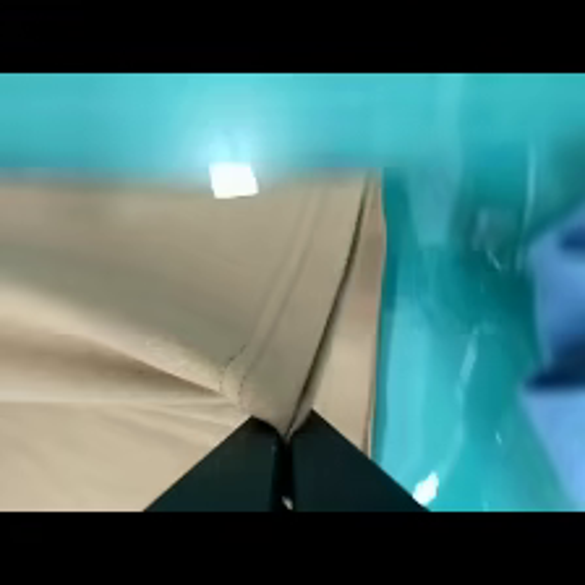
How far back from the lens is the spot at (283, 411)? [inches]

6.1 inches.

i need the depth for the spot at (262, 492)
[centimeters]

11.3 centimeters.

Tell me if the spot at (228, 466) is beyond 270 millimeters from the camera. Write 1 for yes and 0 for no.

0

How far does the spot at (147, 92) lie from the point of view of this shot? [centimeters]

27.3 centimeters.

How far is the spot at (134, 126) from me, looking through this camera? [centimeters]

27.9 centimeters.

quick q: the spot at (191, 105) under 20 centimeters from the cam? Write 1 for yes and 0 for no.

0

